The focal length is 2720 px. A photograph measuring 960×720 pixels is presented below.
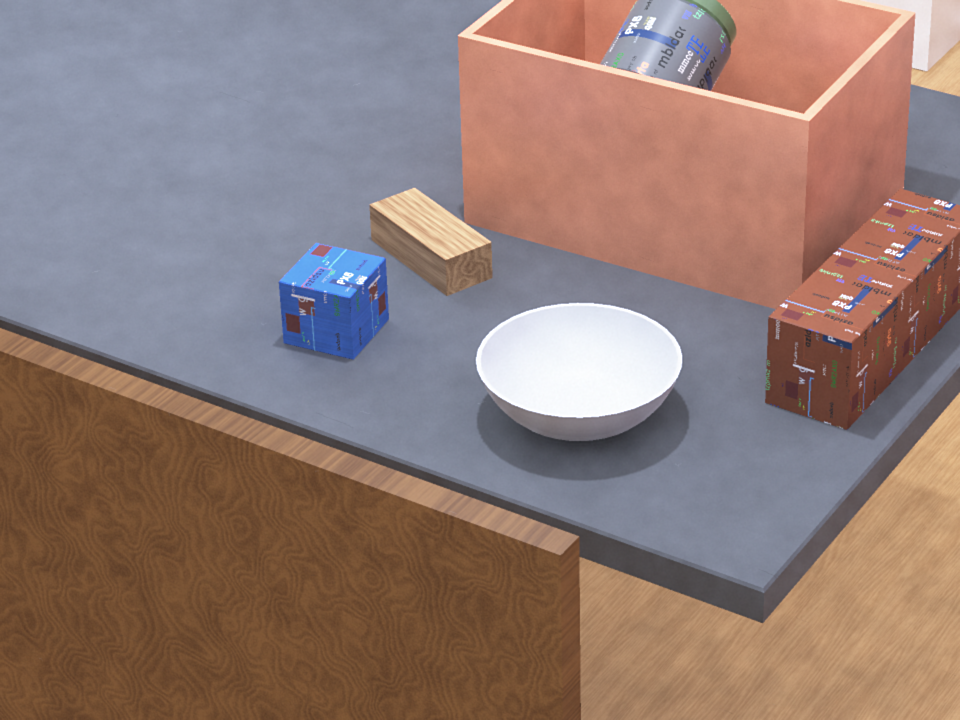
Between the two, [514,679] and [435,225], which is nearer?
[514,679]

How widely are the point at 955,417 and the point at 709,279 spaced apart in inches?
41.50

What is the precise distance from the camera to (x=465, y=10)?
8.331 ft

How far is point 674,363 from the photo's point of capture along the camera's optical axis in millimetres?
1963

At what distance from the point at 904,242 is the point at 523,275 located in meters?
0.308

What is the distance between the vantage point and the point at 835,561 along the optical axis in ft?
9.451

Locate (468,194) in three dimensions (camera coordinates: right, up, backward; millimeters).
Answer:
(-9, 134, -2199)

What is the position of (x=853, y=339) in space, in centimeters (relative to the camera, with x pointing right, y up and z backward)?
(26.4, 1.4, -191.8)

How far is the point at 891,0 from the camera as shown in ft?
12.346

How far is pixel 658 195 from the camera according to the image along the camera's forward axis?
209.9 centimetres

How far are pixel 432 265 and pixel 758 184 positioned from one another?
266 millimetres

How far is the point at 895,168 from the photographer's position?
86.28 inches

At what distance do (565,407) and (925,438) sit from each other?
1.165 metres

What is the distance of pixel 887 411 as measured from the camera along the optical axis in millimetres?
1977

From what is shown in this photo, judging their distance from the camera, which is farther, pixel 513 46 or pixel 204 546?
pixel 513 46

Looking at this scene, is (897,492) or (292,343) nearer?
(292,343)

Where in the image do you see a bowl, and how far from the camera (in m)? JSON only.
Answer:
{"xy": [579, 369], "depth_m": 2.018}

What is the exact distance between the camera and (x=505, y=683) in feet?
5.154
